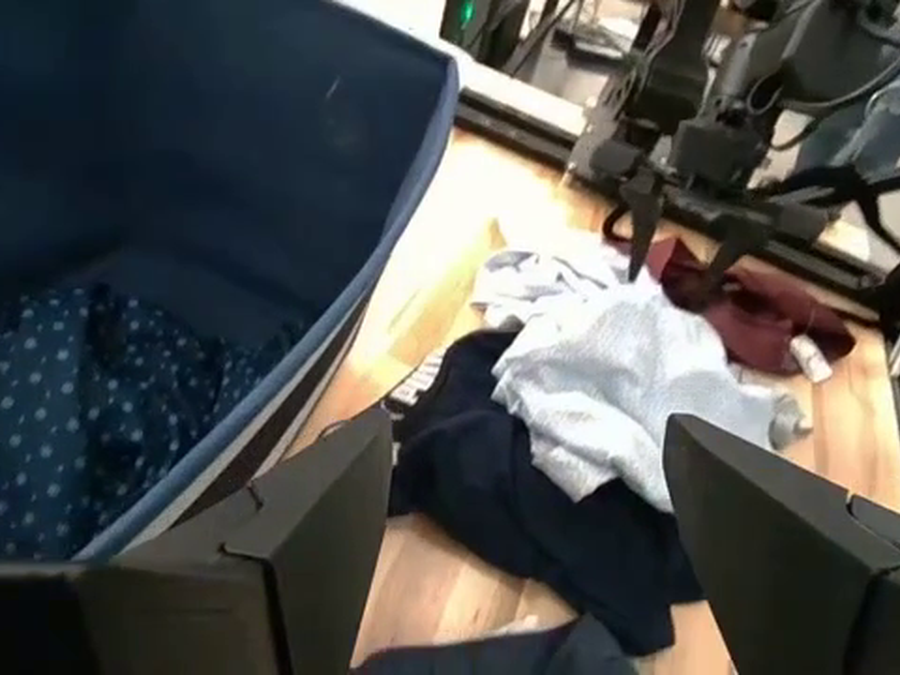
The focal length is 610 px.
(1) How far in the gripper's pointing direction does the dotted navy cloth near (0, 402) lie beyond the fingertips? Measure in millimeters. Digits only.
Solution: 204
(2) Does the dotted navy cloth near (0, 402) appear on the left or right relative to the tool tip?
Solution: left
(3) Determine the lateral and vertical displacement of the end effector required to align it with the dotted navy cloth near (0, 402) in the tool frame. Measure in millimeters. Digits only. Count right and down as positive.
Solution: [-273, 89]
